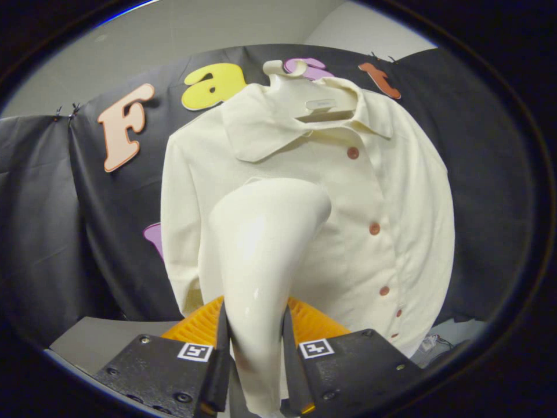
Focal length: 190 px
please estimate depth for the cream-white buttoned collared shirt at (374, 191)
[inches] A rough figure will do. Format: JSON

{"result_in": 8}

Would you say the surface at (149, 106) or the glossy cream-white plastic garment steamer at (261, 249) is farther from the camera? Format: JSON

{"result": "surface at (149, 106)"}

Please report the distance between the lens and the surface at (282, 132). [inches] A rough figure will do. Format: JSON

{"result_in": 7}

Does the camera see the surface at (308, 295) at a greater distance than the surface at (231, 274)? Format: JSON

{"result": true}

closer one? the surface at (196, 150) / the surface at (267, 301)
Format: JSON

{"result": "surface at (267, 301)"}

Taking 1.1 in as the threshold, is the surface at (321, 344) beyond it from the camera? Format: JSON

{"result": true}

